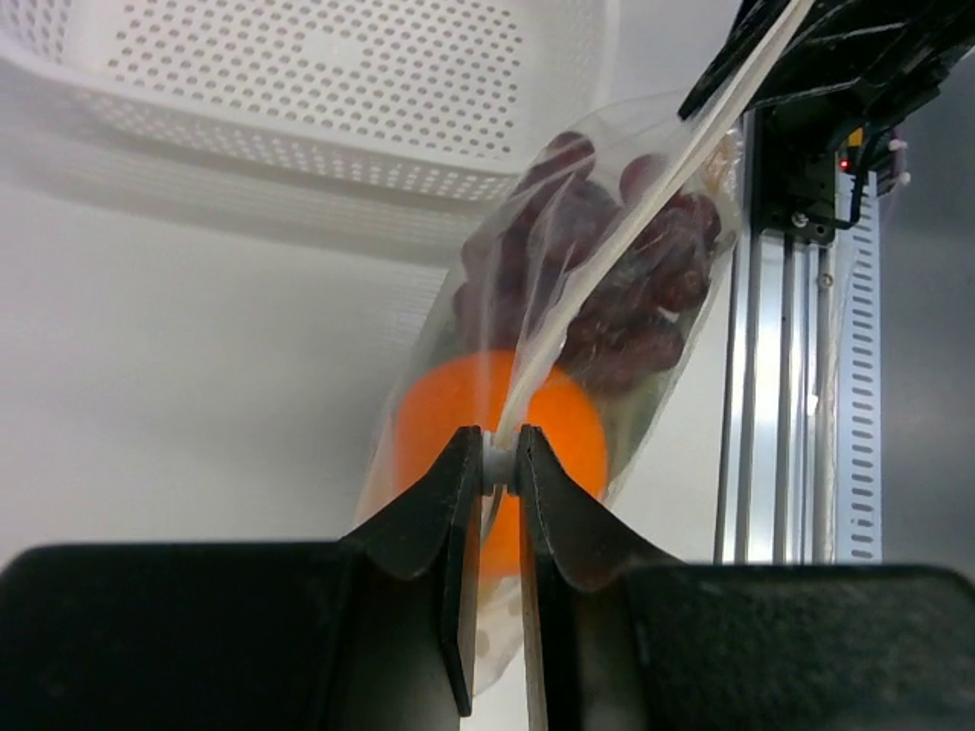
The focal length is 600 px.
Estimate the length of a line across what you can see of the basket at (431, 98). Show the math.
True span ≈ 30.3 cm
Opposite edges: (76, 100), (600, 100)
Span in pixels = 600 - 76 = 524 px
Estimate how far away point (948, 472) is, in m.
0.46
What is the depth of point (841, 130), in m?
0.44
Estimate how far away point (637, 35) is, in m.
0.48
